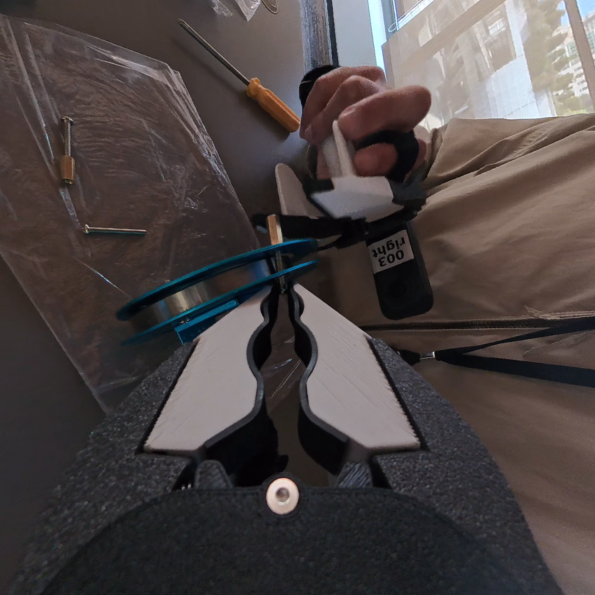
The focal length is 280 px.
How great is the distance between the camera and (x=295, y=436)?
264 millimetres

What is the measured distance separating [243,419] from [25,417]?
14.8 cm

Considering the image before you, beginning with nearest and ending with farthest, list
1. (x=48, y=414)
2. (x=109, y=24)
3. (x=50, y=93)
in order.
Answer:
(x=48, y=414)
(x=50, y=93)
(x=109, y=24)

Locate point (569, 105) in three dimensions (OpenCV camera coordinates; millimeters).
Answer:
(1345, -947, 1520)

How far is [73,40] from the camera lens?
0.636 feet

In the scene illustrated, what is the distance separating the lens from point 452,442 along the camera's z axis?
6.4cm

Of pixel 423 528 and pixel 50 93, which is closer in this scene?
pixel 423 528

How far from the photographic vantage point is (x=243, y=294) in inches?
4.98

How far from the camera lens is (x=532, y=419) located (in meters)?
0.261

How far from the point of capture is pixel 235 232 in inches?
10.31

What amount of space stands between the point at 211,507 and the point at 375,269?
0.839ft

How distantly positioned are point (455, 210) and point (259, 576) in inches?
14.58

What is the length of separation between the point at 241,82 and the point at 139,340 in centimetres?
29.5

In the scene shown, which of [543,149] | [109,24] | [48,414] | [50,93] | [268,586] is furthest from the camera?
[543,149]

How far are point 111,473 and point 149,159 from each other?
8.86 inches

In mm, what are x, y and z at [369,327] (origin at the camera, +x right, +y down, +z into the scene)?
(90, 39, 364)

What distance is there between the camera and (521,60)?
1.638 m

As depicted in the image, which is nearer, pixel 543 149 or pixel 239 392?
pixel 239 392

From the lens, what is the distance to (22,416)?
13.7cm

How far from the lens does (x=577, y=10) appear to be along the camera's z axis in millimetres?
1465

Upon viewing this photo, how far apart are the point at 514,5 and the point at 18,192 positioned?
8.080 feet

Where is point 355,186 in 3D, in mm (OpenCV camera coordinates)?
(29, -57, 152)
